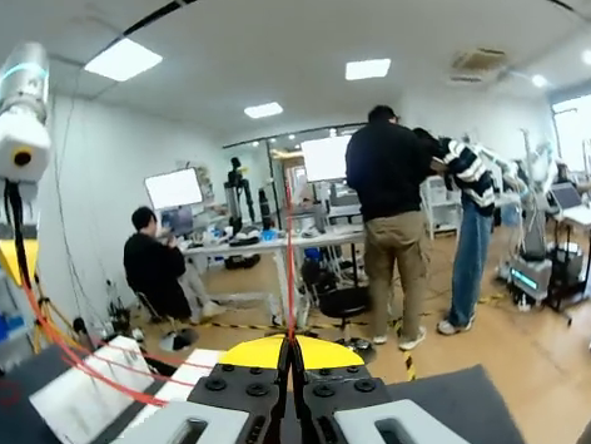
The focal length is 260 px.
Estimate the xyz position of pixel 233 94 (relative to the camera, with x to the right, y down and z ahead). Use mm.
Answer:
(-922, -1907, 3561)

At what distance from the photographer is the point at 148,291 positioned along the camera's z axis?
1.657 metres

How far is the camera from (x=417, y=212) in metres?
1.397

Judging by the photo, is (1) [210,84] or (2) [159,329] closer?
(2) [159,329]

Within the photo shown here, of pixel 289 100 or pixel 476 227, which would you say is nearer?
pixel 476 227

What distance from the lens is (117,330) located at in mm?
1868

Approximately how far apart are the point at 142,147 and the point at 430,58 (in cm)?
415.8

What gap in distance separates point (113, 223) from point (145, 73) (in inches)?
70.15

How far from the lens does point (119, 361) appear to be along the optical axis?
1.215 ft

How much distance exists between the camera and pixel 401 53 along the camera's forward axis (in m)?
2.578

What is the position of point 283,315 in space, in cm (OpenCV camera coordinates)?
(-9.7, 77.0, 208.7)

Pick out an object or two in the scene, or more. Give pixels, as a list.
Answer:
- tape [289,281]

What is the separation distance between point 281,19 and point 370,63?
1556 millimetres

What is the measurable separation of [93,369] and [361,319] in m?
2.032

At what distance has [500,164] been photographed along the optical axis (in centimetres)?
177.7

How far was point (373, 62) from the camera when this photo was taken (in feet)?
9.368

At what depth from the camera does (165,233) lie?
7.745 ft

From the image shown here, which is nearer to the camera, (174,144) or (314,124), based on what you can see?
(174,144)
